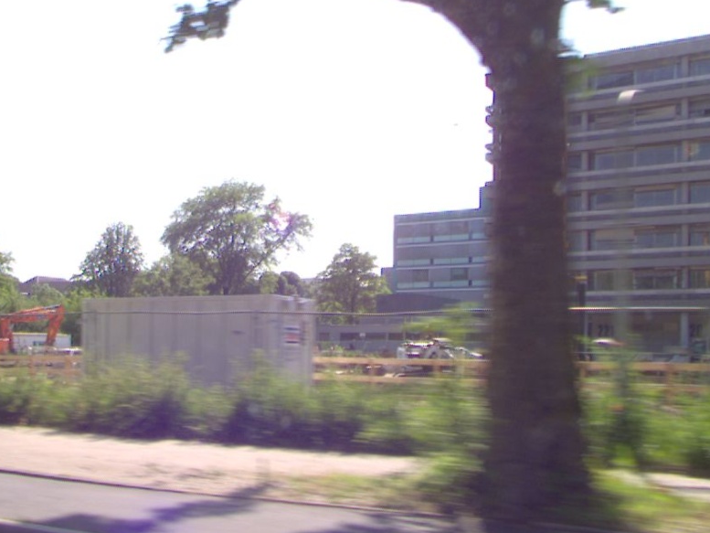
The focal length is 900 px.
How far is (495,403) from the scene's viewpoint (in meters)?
8.11

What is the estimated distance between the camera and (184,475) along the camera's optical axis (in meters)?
9.29

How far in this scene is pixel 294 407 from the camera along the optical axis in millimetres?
13113

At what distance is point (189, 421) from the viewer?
13224 millimetres

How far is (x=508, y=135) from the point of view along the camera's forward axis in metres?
8.38

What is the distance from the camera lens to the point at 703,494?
9088 millimetres

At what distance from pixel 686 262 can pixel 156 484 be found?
81.2 meters

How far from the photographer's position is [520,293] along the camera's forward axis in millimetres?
8122

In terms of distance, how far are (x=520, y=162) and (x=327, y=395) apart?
5351mm

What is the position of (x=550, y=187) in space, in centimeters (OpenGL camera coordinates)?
(167, 64, -826)

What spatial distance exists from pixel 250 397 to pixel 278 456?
1935 millimetres

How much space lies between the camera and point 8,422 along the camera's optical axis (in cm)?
1408

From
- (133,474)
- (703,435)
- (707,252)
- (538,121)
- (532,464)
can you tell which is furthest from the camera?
(707,252)

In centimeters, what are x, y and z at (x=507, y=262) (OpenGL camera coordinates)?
(131, 2, -821)

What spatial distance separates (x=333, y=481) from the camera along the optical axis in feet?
29.6

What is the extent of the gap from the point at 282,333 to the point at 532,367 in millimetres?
14687

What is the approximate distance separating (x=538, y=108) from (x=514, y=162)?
1.63 feet

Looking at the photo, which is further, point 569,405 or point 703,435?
point 703,435

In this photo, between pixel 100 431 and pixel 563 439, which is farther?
pixel 100 431

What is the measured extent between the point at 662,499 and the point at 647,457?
296cm

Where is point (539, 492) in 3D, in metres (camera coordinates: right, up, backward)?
(1.50, -1.81, -7.65)

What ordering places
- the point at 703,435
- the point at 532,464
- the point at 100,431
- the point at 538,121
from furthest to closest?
1. the point at 100,431
2. the point at 703,435
3. the point at 538,121
4. the point at 532,464

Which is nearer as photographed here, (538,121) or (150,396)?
(538,121)
